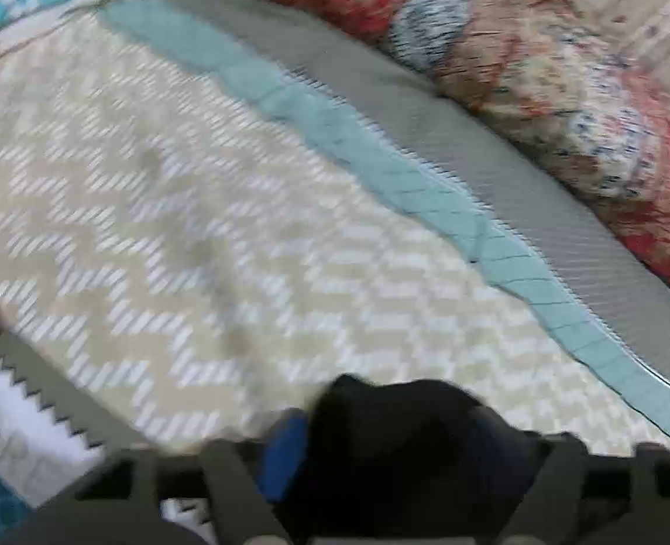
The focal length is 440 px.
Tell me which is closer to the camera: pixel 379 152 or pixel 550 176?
pixel 379 152

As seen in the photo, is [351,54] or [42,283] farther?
[351,54]

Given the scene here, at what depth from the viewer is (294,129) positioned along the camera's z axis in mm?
343

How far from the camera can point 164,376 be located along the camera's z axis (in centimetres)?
18.4

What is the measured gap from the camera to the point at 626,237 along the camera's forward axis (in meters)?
0.55

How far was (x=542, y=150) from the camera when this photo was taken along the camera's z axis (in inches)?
20.16

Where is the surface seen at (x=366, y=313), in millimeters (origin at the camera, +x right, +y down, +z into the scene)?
(19, 24, 259)

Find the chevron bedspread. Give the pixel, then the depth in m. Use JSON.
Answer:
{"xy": [161, 242], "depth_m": 0.224}

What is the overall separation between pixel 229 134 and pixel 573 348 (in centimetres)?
34.8

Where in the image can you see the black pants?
[390, 441]

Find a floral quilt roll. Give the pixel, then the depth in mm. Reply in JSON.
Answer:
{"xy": [588, 107], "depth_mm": 477}

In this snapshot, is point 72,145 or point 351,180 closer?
point 72,145

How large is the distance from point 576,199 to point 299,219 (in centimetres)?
45.4

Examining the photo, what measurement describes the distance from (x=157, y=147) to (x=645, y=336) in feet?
1.84

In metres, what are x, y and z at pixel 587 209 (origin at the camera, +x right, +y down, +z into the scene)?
(0.357, -0.099, 0.550)

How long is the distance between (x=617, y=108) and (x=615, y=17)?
62.1 cm

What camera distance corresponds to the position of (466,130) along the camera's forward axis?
0.48 metres

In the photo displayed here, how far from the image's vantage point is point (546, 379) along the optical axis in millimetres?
315

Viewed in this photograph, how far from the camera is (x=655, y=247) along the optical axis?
1.769ft

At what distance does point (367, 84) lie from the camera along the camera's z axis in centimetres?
43.6
